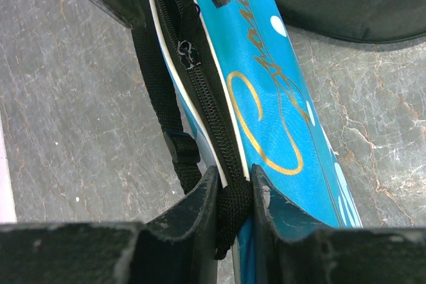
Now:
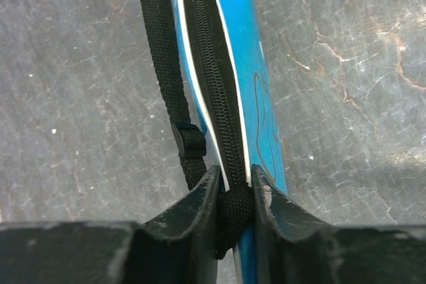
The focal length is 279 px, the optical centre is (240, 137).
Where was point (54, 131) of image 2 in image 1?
[77, 199]
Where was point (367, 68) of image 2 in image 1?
[402, 157]
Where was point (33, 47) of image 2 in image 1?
[59, 116]
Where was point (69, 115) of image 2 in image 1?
[92, 185]
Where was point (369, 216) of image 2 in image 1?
out of view
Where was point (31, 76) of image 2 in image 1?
[56, 143]
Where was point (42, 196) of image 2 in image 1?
hidden
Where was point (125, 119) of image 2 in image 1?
[147, 193]
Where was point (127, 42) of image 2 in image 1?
[149, 116]
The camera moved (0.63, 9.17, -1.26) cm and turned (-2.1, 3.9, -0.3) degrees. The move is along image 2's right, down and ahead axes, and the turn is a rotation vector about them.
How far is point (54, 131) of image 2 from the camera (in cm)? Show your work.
Same point in image 1: (77, 199)
Lens distortion: small
Corrected for the turn = (77, 199) rotated by (2.1, -3.9, 0.3) degrees = (51, 190)
Disparity in y = 190 - 131 = 59 px
Pixels from centre = 190 - 137 = 53 px
Depth = (focal length * move down - pixels from centre * move ahead) / disparity = (279 * 9.17 - 53 * (-1.26)) / 59 = (2558.43 - (-66.78)) / 59 = 2625.21 / 59 = 44.5 cm
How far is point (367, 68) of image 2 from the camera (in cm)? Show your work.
Same point in image 1: (402, 157)
Lens distortion: small
Corrected for the turn = (402, 157) rotated by (2.1, -3.9, 0.3) degrees = (377, 147)
Disparity in y = 147 - 68 = 79 px
Pixels from centre = 147 - 137 = 10 px
Depth = (focal length * move down - pixels from centre * move ahead) / disparity = (279 * 9.17 - 10 * (-1.26)) / 79 = (2558.43 - (-12.6)) / 79 = 2571.03 / 79 = 32.5 cm
